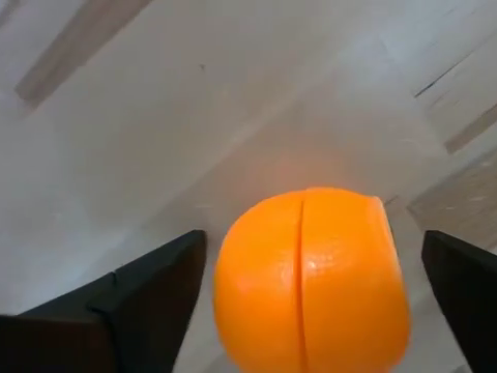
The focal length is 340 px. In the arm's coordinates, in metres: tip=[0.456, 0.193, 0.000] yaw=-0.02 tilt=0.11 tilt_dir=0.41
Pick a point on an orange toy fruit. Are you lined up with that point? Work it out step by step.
Orange toy fruit: pixel (313, 306)
Spot straight below the gripper: (322, 248)
Offset right in the image ≈ -0.008 m
Offset up in the image ≈ 0.004 m
Image right, in the arm's axes = (cos(yaw), sin(yaw)) = (cos(-0.02), sin(-0.02)) = (1.000, -0.020)
Image up, in the arm's axes = (-sin(yaw), cos(yaw)) = (0.020, 1.000)
Move = offset right × image right + offset up × image up = -0.008 × (1.000, -0.020) + 0.004 × (0.020, 1.000) = (-0.008, 0.004) m
Target = tip + move = (0.456, 0.193) + (-0.008, 0.004) = (0.448, 0.197) m
Distance to move = √((-0.008)² + 0.004²) = 0.009 m
Lined up (within 0.02 m)? 0.009 < 0.02, so yes
